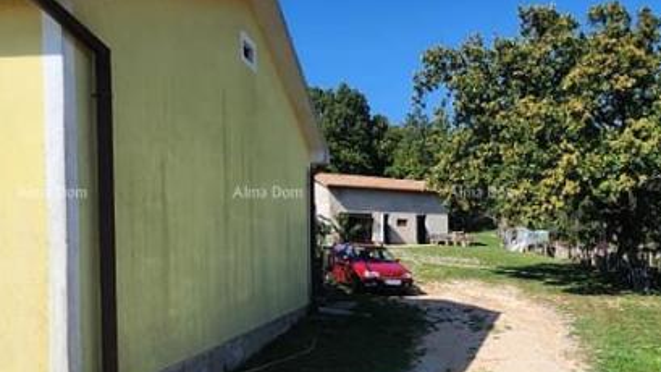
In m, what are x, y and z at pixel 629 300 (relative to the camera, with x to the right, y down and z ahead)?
(9.47, 3.56, 17.11)

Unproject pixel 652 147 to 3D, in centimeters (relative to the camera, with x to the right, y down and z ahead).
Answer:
(943, -114, 1622)

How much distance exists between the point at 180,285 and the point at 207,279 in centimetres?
79

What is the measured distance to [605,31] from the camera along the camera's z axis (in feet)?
67.1

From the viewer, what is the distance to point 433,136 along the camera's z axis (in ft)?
83.1

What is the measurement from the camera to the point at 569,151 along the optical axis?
699 inches

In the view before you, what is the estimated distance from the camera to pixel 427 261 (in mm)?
29281

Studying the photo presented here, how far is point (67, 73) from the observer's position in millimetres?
5869

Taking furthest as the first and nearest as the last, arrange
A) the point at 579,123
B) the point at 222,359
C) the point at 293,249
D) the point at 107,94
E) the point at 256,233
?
1. the point at 579,123
2. the point at 293,249
3. the point at 256,233
4. the point at 222,359
5. the point at 107,94

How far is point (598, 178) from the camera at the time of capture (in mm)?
17077

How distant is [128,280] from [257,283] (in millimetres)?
4060

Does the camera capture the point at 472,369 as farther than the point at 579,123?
No

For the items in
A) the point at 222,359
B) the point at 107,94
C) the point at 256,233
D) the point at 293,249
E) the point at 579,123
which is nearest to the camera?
the point at 107,94

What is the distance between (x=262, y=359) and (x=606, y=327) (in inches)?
315

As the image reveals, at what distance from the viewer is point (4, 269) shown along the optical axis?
18.9ft

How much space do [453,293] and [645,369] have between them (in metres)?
9.80

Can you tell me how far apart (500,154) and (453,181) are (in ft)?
7.62

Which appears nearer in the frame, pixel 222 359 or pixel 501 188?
pixel 222 359

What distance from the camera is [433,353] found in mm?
10225

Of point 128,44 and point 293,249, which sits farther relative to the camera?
point 293,249

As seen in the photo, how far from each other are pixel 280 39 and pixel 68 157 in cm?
634

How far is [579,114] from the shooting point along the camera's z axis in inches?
718

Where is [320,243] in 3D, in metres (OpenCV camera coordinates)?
(-0.24, 2.14, 21.53)
